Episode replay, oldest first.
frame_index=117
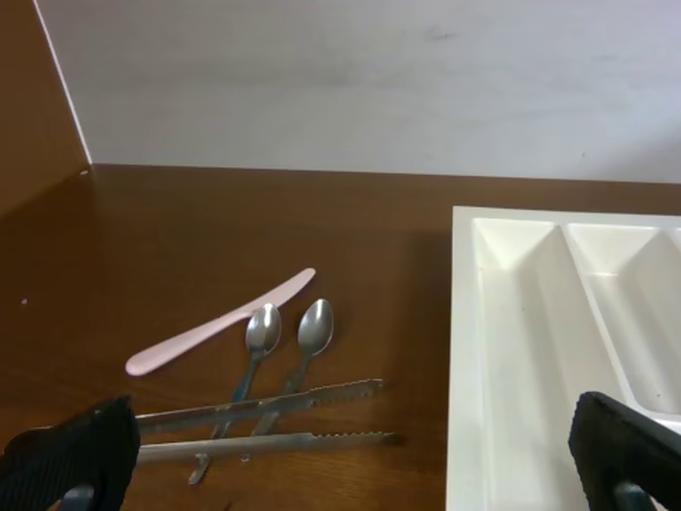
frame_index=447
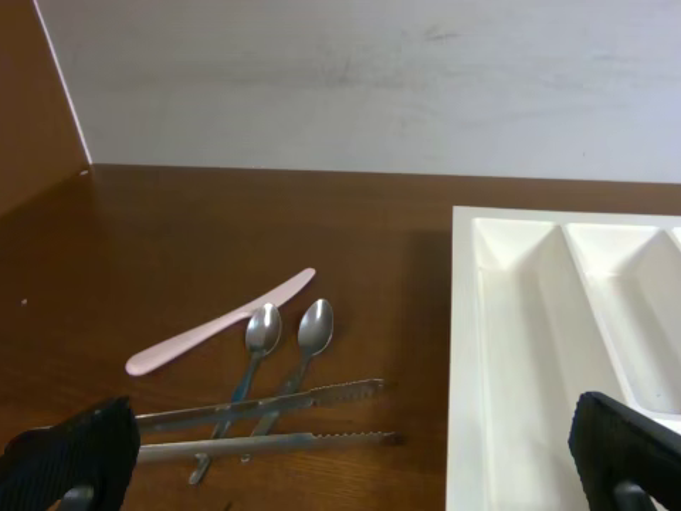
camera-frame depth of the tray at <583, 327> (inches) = 12.1
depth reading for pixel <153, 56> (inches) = 23.8
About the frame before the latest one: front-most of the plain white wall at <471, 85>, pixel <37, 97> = plain white wall at <471, 85>
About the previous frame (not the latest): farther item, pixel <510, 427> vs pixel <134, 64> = pixel <134, 64>
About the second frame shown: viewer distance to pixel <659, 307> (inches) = 14.1
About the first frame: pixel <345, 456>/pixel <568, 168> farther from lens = pixel <568, 168>
